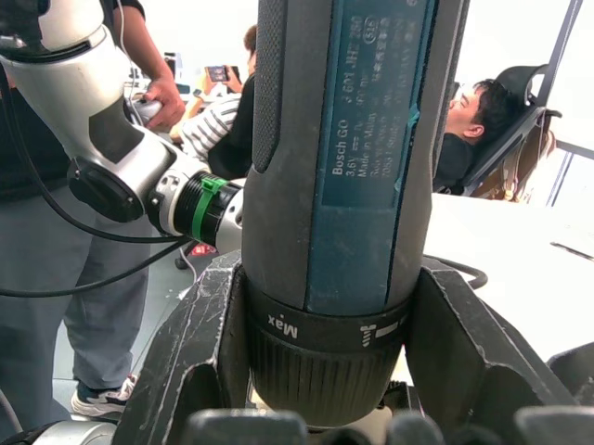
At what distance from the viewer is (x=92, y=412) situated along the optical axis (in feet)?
2.978

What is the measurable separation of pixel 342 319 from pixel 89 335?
92.6cm

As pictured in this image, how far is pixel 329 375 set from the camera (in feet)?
0.246

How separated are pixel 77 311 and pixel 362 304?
2.929ft

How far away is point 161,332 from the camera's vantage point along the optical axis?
0.064 metres

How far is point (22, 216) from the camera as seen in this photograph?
489 mm

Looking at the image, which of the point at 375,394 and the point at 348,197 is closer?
the point at 348,197

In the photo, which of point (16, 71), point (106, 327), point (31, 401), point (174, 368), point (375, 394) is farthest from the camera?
point (106, 327)

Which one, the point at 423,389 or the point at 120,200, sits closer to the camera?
the point at 423,389

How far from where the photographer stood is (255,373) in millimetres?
86

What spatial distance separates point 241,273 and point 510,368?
0.052 m

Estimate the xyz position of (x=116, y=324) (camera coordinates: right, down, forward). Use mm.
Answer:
(-419, 229, 825)

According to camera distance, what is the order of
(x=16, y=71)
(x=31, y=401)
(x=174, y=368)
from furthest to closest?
(x=31, y=401), (x=16, y=71), (x=174, y=368)

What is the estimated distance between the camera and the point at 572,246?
49.1cm

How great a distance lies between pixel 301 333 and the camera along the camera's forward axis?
71mm

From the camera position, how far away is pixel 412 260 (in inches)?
2.78

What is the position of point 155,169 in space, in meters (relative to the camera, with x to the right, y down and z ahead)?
(-0.112, -0.043, 0.279)

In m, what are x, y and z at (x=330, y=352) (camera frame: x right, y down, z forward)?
(0.006, 0.025, 0.072)

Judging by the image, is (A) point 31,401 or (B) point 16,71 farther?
(A) point 31,401

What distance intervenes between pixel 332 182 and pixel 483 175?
127.9 cm

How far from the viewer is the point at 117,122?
0.263 meters

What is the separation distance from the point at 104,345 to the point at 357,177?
0.951 m
